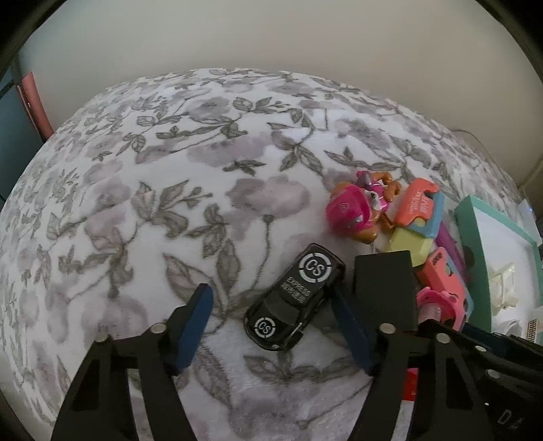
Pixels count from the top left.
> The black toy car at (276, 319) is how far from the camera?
That's 10.5 cm.
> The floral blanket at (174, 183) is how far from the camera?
That's 17.0 cm.
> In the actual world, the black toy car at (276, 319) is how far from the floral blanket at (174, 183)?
About 14.3 cm, straight-line.
